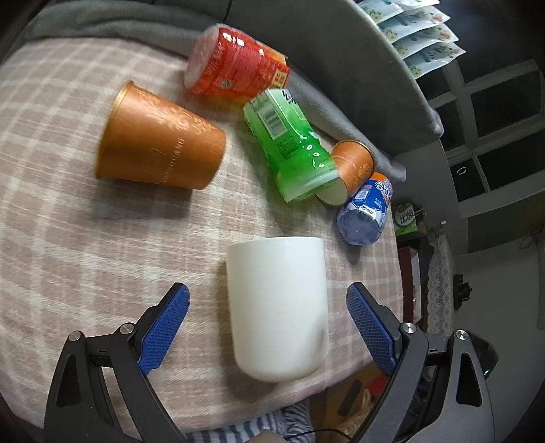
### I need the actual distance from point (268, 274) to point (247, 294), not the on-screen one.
18 millimeters.

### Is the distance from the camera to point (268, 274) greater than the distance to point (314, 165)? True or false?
False.

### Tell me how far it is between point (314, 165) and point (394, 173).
331 millimeters.

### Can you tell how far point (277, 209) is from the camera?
219 millimeters.

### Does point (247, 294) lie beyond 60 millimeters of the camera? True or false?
True.

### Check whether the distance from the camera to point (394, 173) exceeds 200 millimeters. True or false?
True.

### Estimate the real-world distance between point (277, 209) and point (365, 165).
135 millimeters.

